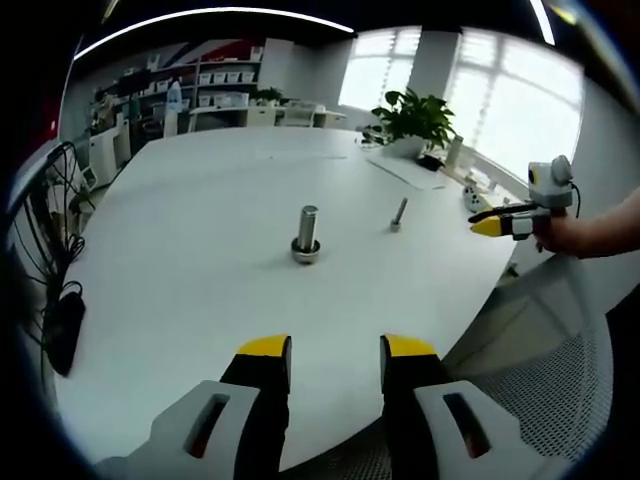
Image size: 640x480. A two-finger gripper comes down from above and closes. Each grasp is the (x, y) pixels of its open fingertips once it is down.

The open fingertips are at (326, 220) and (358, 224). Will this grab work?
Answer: No

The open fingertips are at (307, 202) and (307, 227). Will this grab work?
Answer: No

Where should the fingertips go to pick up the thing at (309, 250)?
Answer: [[289, 229], [324, 235]]

